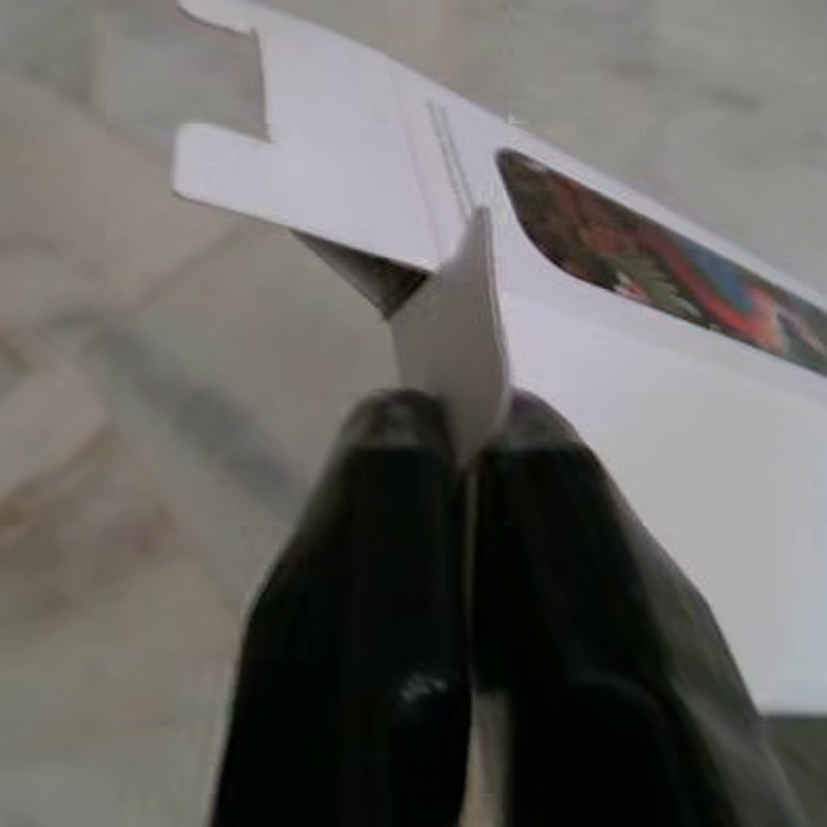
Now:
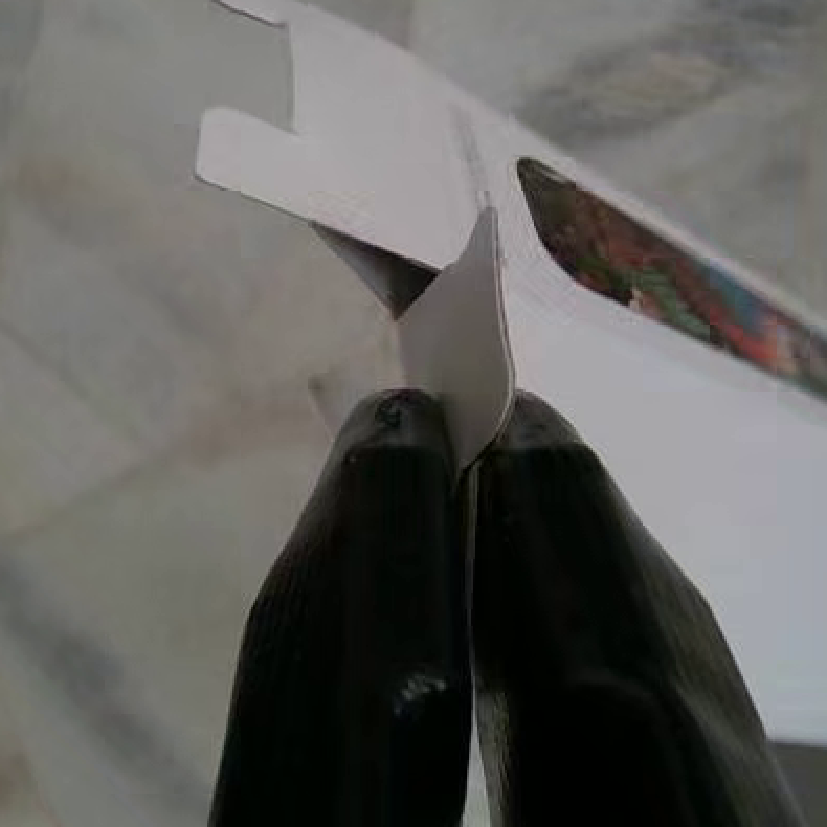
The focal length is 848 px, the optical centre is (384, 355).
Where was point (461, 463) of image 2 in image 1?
on the gripper
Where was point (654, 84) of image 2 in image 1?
out of view
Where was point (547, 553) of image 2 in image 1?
on the gripper
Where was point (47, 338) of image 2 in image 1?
[147, 122]
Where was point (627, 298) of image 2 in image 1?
moved
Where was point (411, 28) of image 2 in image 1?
out of view
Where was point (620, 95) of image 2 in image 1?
out of view
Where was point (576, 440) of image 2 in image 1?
on the gripper
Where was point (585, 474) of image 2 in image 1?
on the gripper
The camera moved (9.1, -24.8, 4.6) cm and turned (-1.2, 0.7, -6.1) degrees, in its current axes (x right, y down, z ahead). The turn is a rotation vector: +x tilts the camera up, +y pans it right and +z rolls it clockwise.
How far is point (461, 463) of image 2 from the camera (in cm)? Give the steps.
Match in image 1: it moves with the camera, so can't triangulate
Depth by eye ≈ 8.1 cm
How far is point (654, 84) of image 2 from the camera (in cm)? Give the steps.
Match in image 1: out of view, so can't triangulate
Depth by eye ≈ 68.8 cm
